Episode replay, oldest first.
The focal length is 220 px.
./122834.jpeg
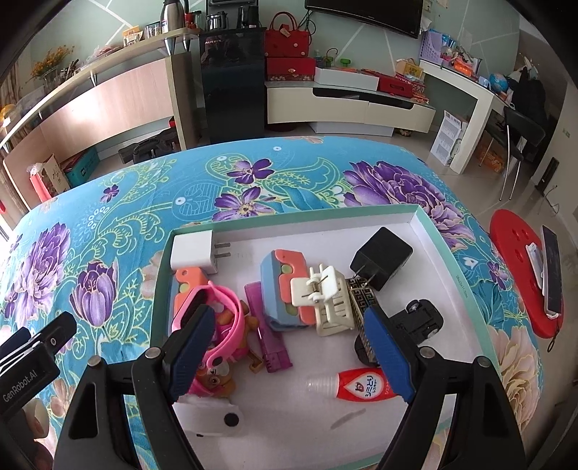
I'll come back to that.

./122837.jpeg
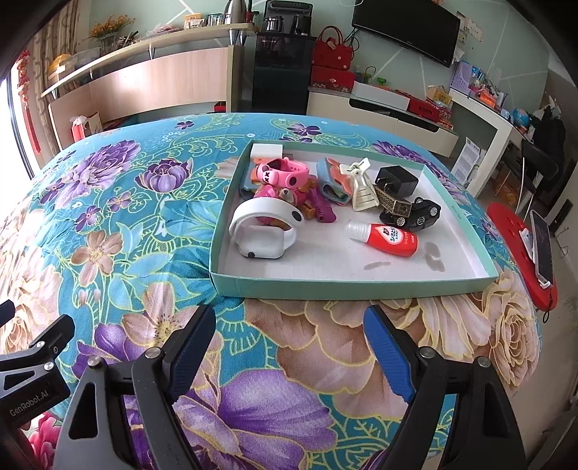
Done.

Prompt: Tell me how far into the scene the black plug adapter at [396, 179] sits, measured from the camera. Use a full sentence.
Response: In camera coordinates, the black plug adapter at [396, 179] has a depth of 24.6 centimeters.

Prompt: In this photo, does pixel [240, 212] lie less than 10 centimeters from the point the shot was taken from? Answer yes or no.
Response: No.

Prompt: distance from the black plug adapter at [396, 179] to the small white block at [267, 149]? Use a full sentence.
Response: A straight line from the black plug adapter at [396, 179] to the small white block at [267, 149] would be 17.1 centimeters long.

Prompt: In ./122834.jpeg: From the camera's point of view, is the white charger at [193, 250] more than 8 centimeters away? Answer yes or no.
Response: Yes.

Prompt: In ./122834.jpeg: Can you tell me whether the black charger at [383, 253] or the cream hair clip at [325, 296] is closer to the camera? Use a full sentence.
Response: The nearer to the camera, of the black charger at [383, 253] and the cream hair clip at [325, 296], is the cream hair clip.

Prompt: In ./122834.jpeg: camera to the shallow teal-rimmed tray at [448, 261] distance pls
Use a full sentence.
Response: From where the picture was taken, the shallow teal-rimmed tray at [448, 261] is about 19.5 centimeters away.

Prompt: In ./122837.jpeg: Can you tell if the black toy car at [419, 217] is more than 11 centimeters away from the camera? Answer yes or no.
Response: Yes.

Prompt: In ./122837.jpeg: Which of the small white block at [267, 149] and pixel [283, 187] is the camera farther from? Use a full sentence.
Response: Between the small white block at [267, 149] and pixel [283, 187], the greater distance from the camera belongs to the small white block at [267, 149].

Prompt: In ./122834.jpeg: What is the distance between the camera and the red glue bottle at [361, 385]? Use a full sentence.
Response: As far as I can tell, the red glue bottle at [361, 385] is 12.9 centimeters from the camera.

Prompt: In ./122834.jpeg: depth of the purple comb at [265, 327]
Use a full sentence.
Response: Looking through the camera, the purple comb at [265, 327] is about 16.3 centimeters away.

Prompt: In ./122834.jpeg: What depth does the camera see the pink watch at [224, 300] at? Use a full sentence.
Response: The camera sees the pink watch at [224, 300] at a depth of 15.5 centimeters.

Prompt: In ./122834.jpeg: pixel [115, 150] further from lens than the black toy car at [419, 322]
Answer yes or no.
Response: Yes.

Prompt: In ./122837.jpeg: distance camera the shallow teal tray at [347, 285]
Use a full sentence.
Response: Along the camera's viewing axis, the shallow teal tray at [347, 285] is 15.0 centimeters out.

